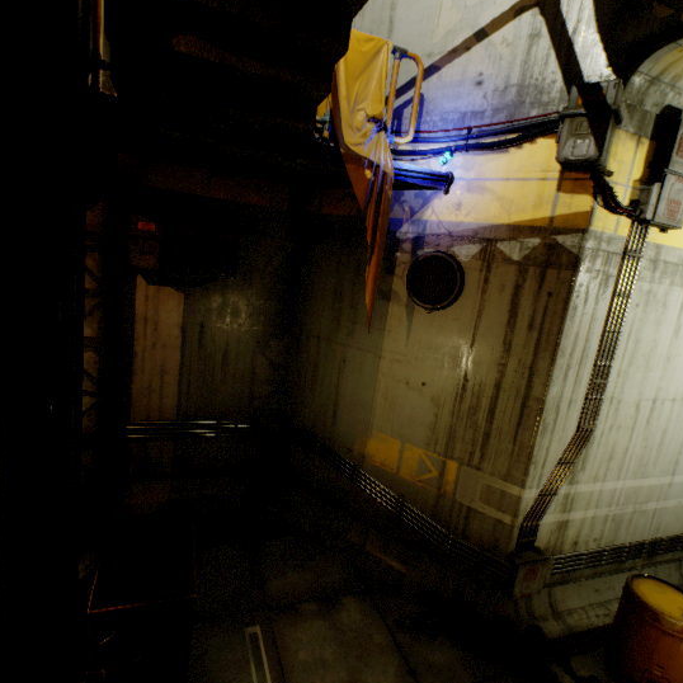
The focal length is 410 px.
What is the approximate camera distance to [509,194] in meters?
5.23

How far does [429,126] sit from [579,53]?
1785mm

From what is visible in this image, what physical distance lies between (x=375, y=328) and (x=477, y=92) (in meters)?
3.45

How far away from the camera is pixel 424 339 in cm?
601

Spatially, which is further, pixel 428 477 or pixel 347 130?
pixel 428 477

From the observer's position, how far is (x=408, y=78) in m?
5.79

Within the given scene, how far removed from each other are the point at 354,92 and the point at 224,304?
3754 mm

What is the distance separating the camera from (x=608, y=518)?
20.7ft

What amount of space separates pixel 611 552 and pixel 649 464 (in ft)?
4.85

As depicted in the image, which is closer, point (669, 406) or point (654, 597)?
point (654, 597)

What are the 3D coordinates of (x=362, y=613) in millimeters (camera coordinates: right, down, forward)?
(257, 3710, 5615)

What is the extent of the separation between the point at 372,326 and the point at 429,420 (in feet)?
5.44

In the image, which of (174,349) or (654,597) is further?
(174,349)

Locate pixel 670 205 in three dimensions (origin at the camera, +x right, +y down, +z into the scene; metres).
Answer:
(3.83, -1.60, 4.95)

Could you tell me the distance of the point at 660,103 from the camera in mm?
4758

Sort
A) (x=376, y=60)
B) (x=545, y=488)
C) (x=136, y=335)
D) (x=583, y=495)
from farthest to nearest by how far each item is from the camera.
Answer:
(x=136, y=335) → (x=583, y=495) → (x=545, y=488) → (x=376, y=60)

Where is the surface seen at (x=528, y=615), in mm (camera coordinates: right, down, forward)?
(2604, 3848, 5926)

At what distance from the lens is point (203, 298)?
263 inches

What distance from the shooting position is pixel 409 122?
5389 mm

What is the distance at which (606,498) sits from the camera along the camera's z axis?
616 cm

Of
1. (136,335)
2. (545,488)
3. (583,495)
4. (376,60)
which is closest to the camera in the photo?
(376,60)

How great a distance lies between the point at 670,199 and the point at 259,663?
283 inches

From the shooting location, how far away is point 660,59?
14.2 feet
